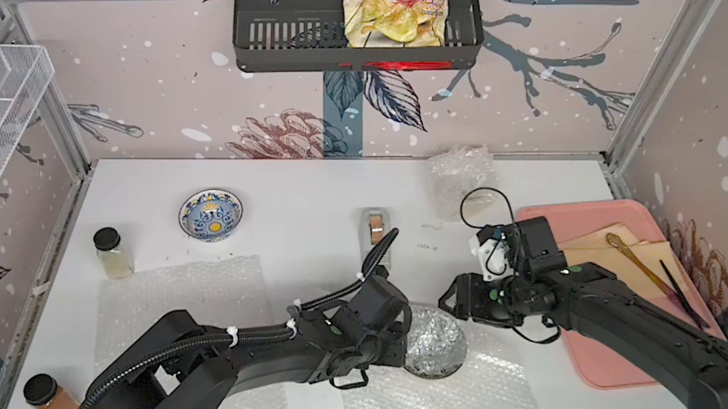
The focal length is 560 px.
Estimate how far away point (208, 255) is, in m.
1.07
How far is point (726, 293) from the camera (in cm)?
93.9
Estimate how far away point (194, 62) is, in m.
1.10
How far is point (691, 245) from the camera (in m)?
1.02
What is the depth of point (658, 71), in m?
1.08
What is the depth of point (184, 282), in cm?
102.5
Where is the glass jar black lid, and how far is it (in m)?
(116, 265), 1.021 m
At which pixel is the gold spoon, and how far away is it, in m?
(611, 238), 1.079 m
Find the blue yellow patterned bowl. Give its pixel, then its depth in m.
(208, 214), 1.119 m
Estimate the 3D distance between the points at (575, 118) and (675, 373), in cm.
80.8
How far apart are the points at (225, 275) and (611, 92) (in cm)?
86.5
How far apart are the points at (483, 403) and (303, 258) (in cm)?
39.6
